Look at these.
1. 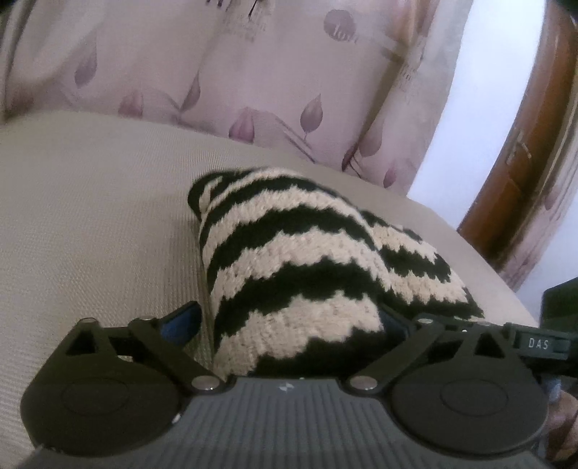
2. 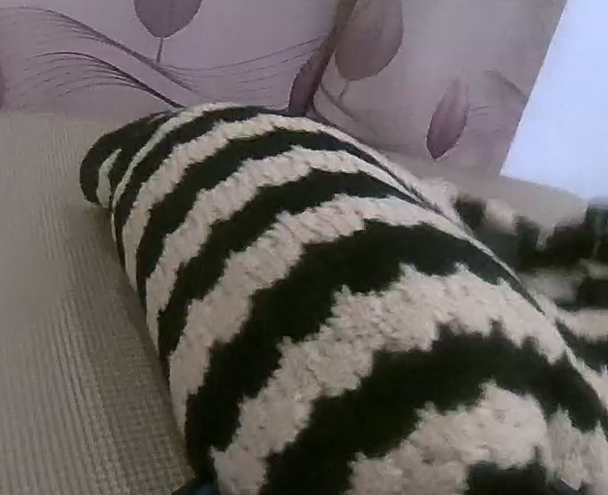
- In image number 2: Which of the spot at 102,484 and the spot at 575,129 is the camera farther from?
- The spot at 575,129.
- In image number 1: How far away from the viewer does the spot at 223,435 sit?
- Around 0.044 metres.
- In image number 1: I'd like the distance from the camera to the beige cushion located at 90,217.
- Around 0.210 metres.
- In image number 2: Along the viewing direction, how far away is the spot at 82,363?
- Around 0.205 metres.
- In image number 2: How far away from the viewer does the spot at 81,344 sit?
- Around 0.213 metres.
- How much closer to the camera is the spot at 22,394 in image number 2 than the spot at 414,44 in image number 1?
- 0.240 metres.
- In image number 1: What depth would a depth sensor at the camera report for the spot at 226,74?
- Around 0.434 metres.
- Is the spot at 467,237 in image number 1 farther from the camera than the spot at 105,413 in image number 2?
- Yep.
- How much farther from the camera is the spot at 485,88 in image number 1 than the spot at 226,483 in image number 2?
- 0.450 metres.
